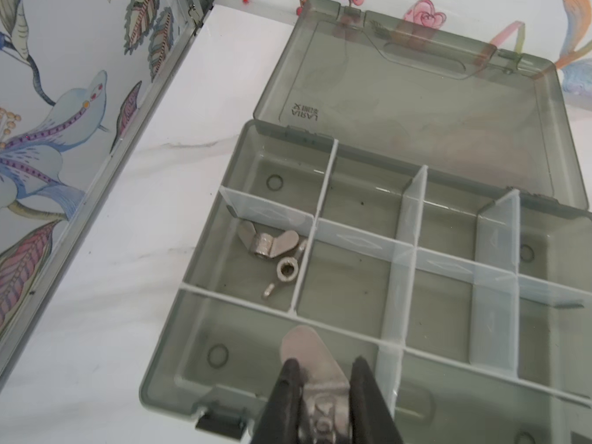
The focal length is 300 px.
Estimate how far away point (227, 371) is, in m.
0.222
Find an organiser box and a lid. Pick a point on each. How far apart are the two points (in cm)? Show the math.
Organiser box: pixel (165, 377), depth ≈ 19.6 cm
Lid: pixel (411, 104), depth ≈ 31.8 cm
Offset in the image plane ≈ 28.8 cm
Depth offset = 31.8 - 19.6 = 12.2 cm
Distance = sqrt(offset in the image plane^2 + depth offset^2) = sqrt(28.8^2 + 12.2^2) = 31.3 cm
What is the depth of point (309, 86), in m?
0.304
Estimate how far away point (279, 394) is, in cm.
7.5
